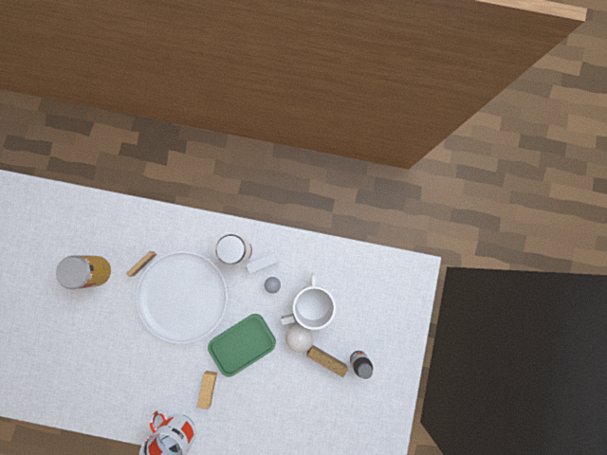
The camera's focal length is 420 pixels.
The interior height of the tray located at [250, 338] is 15 millimetres.
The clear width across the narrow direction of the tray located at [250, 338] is 85 millimetres.
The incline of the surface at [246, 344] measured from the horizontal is 0 deg.
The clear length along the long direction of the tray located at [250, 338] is 133 millimetres.
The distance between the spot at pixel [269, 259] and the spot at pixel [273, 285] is 63 millimetres.
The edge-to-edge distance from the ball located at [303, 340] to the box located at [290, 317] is 7 millimetres.
